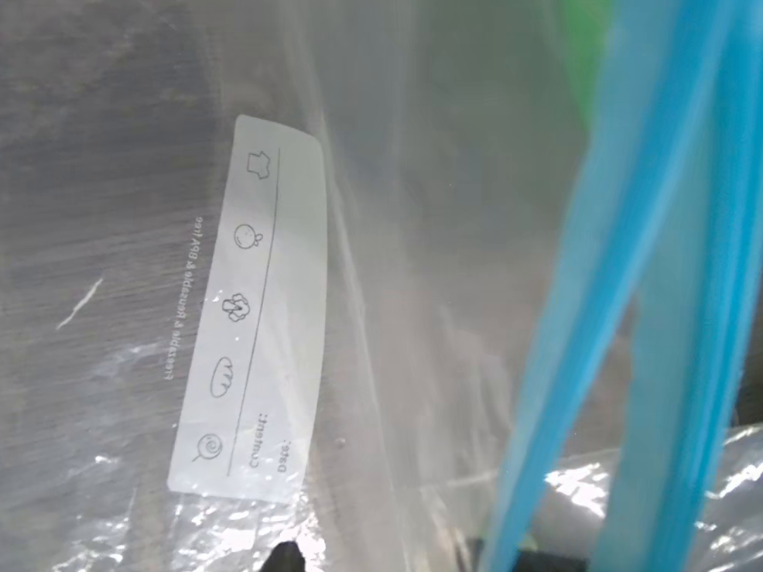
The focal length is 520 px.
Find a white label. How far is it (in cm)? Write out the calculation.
Position in the image: (241, 444)
Endpoints: (203, 302), (323, 324)
Apparent size = sqrt((323 - 203)**2 + (324 - 302)**2) = 122 px
Physical size ~ 4.7 cm
Depth = focal length * physical size / apparent size = 520 * 4.7 / 122 = 20.0 cm
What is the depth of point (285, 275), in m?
0.20
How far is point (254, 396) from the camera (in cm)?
20.4
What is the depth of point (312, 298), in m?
0.21
